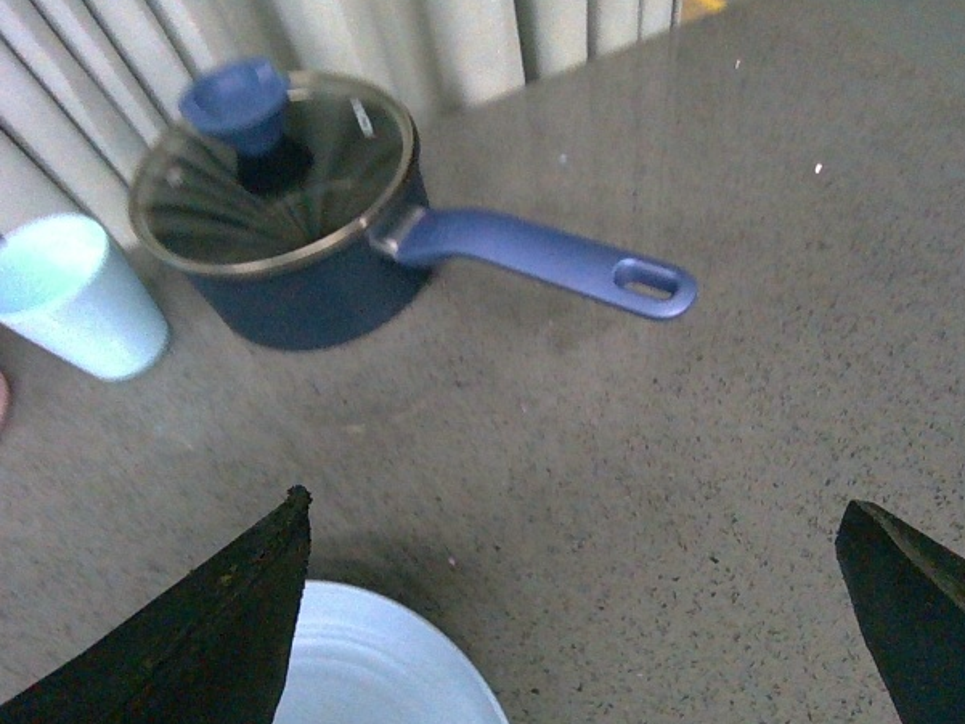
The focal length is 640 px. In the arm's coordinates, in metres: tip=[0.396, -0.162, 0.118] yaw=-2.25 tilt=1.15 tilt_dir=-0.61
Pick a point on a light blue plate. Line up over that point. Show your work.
Light blue plate: pixel (378, 689)
Where the gripper would land: (602, 717)
Offset right in the image ≈ -0.098 m
Offset up in the image ≈ 0.010 m
Image right, in the arm's axes = (cos(yaw), sin(yaw)) = (cos(-2.25), sin(-2.25)) = (-0.628, -0.778)
Image up, in the arm's axes = (-sin(yaw), cos(yaw)) = (0.778, -0.628)
Move = offset right × image right + offset up × image up = -0.098 × (-0.628, -0.778) + 0.010 × (0.778, -0.628) = (0.069, 0.070) m
New position = tip + move = (0.396, -0.162) + (0.069, 0.070) = (0.465, -0.092) m
Length of the move = √(0.069² + 0.070²) = 0.098 m
Lined up already (within 0.02 m)? 0.098 ≥ 0.02, so no
